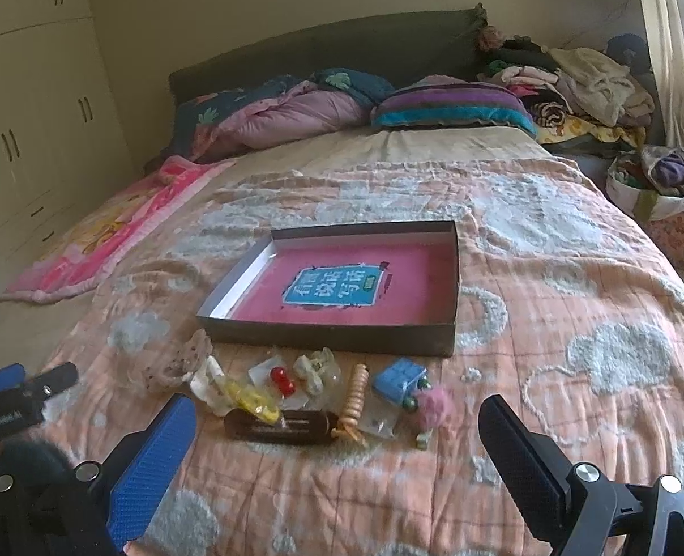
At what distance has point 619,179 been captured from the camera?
113.2 cm

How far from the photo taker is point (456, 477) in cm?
23.0

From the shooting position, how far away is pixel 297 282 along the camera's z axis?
0.484m

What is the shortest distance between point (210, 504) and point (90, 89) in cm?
314.9

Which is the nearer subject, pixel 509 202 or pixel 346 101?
pixel 509 202

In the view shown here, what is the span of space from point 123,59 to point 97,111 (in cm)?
49.7

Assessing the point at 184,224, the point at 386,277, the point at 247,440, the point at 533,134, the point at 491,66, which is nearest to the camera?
the point at 247,440

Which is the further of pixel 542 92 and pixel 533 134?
pixel 542 92

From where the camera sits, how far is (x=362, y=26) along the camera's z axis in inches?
69.21

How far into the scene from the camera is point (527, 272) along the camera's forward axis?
0.403 metres

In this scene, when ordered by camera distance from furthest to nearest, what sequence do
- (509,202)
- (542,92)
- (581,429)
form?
(542,92) > (509,202) > (581,429)

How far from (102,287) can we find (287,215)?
0.422 metres

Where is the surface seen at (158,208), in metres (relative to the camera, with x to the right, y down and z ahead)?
(-0.576, -0.226, 0.974)

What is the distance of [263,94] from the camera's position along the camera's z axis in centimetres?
137.8

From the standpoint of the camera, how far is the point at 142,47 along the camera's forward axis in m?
1.999

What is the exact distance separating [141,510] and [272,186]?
881 mm

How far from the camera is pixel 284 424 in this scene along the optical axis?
28.2cm

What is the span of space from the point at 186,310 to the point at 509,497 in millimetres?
474

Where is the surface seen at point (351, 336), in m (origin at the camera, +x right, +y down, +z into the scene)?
(0.010, 0.058, 0.343)

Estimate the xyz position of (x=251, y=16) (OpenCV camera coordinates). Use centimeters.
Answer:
(-62.3, -185.1, 186.9)

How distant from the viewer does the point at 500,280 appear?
1.321 ft

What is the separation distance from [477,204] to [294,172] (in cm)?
50.7

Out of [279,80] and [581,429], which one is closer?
[581,429]
